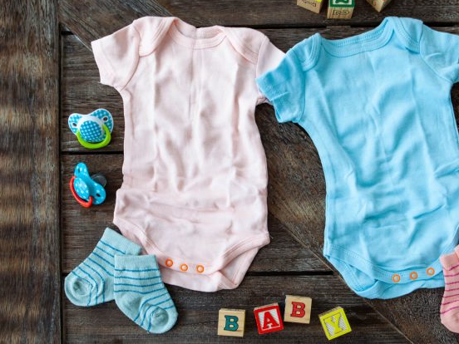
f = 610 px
Q: How long is the light blue baby sock at column 98, row 271 in actual size (inches)? Return JSON.
A: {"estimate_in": 3.6}
Q: Jaw opening for the blue pacifier at column 92, row 128 (inches)? Return JSON.
A: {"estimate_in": 1.9}
Q: Range to the blue pacifier at column 92, row 128 (inches)? Return JSON.
A: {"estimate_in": 26.0}
